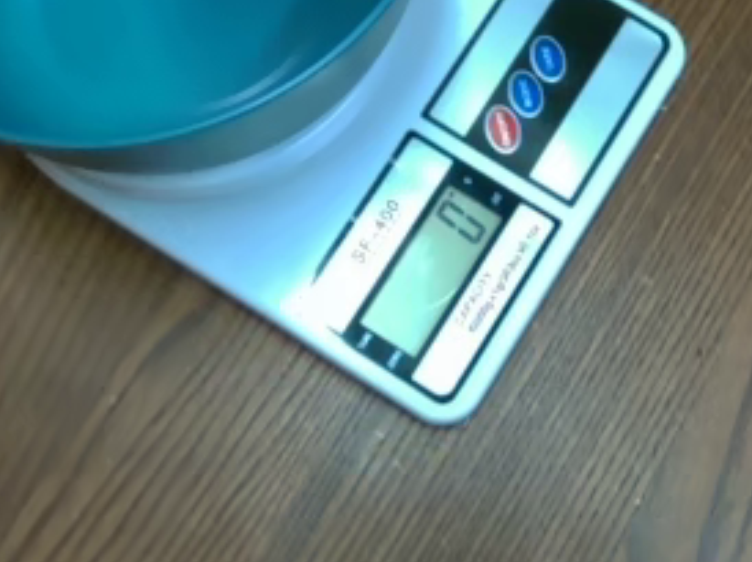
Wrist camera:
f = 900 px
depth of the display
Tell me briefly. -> Approximately 0.276 meters.
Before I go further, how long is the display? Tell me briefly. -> It comes to about 0.052 meters.
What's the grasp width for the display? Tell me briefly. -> Roughly 0.021 meters.
